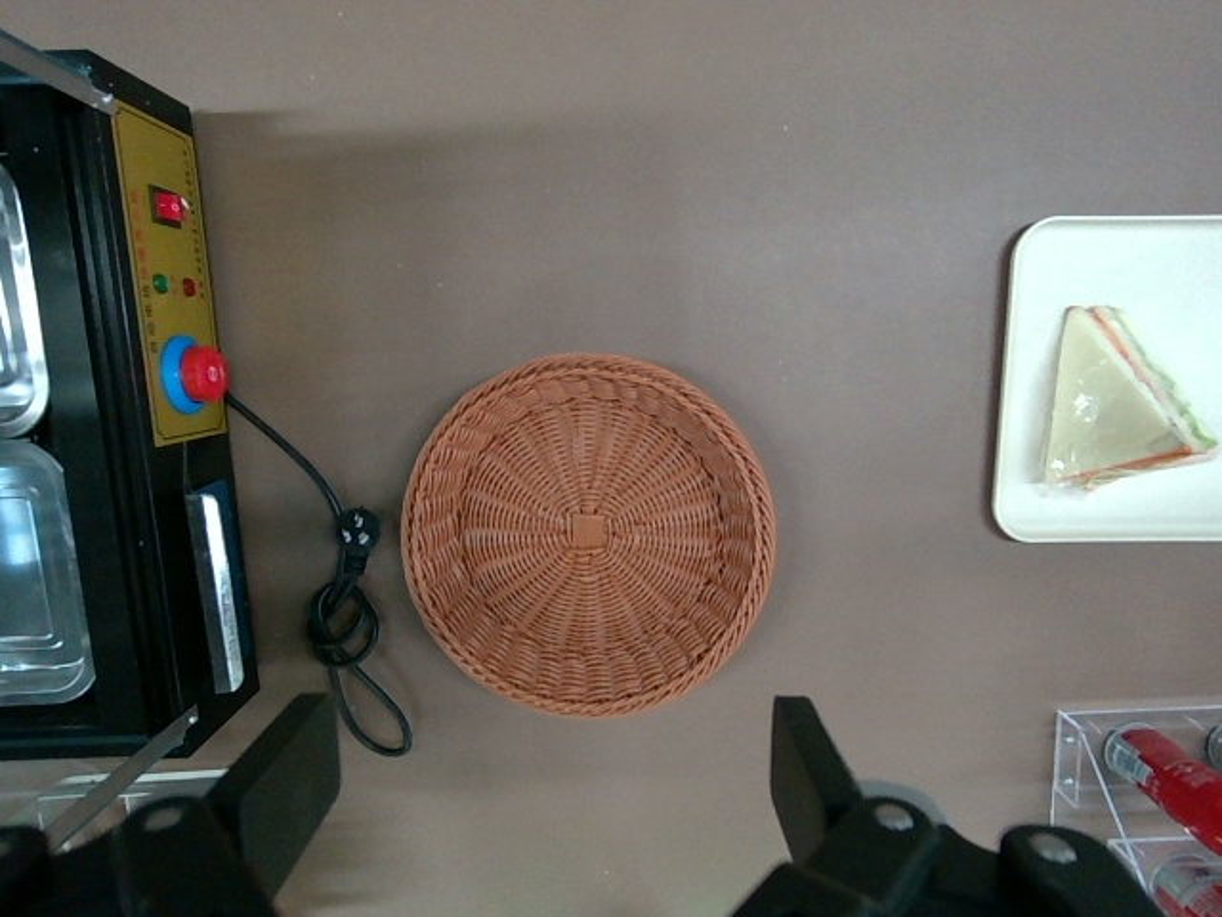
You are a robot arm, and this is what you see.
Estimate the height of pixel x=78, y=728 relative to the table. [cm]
13.0
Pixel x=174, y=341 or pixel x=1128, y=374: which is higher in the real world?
pixel x=174, y=341
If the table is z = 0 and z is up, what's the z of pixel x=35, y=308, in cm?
12.4
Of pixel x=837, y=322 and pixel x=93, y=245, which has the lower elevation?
pixel x=837, y=322
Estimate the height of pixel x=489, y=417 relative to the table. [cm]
3.6
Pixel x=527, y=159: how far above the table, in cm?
0.0
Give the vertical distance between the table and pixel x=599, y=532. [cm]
1.5
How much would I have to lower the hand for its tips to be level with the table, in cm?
46.5
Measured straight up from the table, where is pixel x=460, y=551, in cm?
1.6
